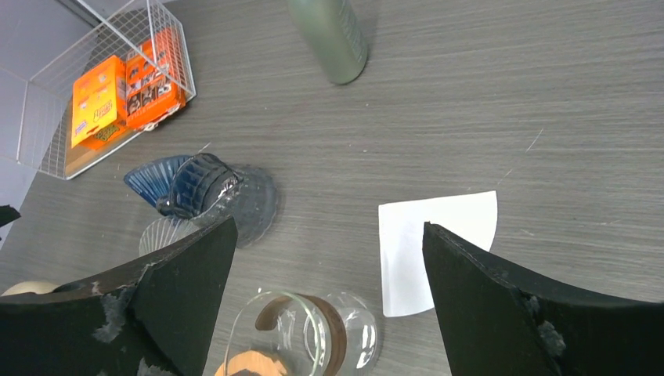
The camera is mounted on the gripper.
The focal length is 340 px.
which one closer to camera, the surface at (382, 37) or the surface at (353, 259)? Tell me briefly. the surface at (353, 259)
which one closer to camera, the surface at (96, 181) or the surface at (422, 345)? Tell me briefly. the surface at (422, 345)
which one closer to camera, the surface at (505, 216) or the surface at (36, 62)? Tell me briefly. the surface at (505, 216)
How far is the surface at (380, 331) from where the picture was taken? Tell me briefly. 0.333 meters.
